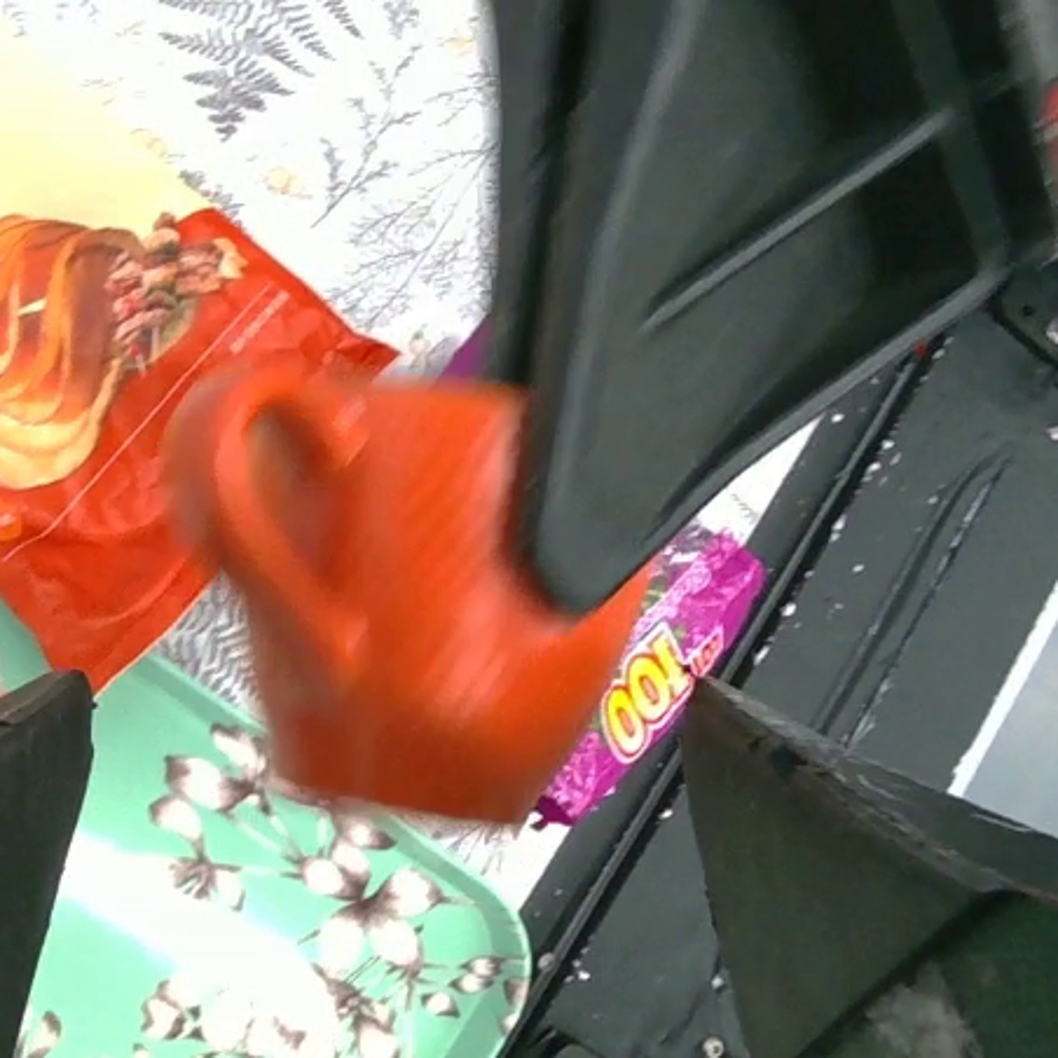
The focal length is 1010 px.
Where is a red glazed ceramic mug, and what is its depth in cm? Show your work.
Pixel: (434, 677)
Edges: (381, 801), (419, 384)
Size in the image = √((419 − 381)² + (801 − 384)²) = 419 px
True size ≈ 5.2 cm
Depth = focal length × true size ÷ size in the image = 1010 × 5.2 ÷ 419 = 12.5 cm
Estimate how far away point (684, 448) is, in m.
0.129
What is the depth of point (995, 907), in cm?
7.1
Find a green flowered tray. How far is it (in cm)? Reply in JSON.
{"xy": [282, 981], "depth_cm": 41.0}
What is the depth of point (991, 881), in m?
0.075
